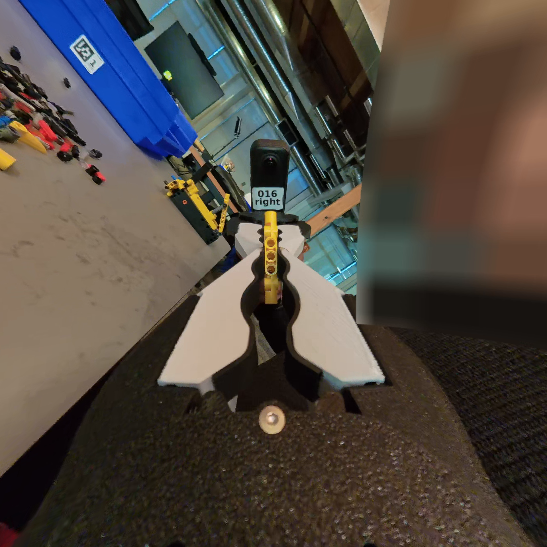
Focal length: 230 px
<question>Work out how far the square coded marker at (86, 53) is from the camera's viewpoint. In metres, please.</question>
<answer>0.364 metres or so.</answer>
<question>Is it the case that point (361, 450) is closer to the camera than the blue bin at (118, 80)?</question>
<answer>Yes</answer>
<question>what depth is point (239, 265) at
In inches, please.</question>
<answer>Roughly 4.5 inches.</answer>
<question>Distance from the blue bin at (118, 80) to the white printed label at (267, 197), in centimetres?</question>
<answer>Looks like 34.6 centimetres.</answer>
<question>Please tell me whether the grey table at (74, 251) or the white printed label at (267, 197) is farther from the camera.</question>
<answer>The farther one is the white printed label.</answer>
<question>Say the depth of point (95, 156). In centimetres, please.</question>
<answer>Roughly 24.2 centimetres.</answer>
